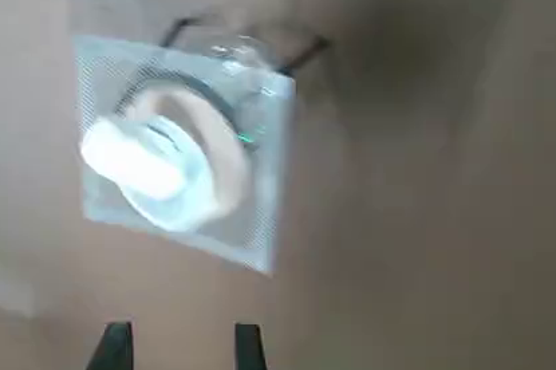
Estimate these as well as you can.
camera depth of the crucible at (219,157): 11.4 inches
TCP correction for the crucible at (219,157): Right 0.4 inches; up 1.7 inches
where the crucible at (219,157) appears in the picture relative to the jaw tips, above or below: Above
